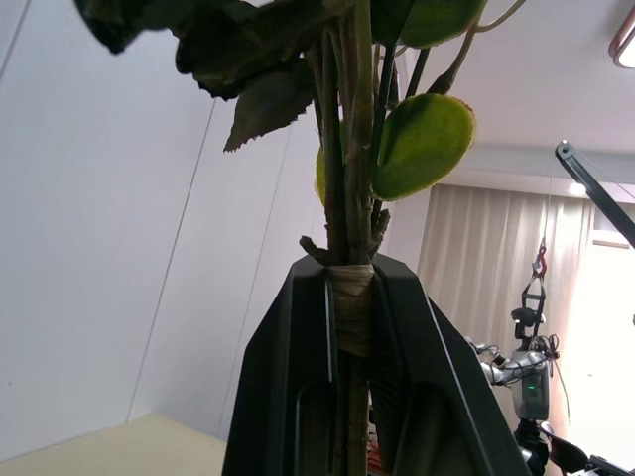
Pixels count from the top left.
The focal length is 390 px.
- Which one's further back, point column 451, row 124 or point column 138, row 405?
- Point column 138, row 405.
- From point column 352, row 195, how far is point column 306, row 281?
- 22 mm.
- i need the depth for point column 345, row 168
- 86 mm.
